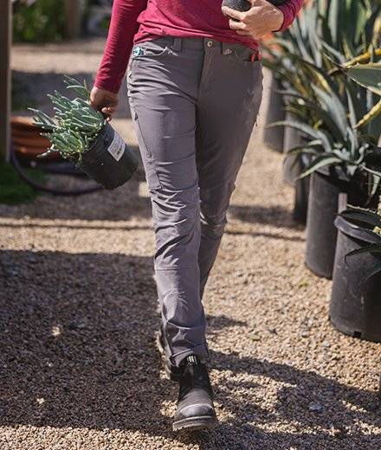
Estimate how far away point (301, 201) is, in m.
8.906
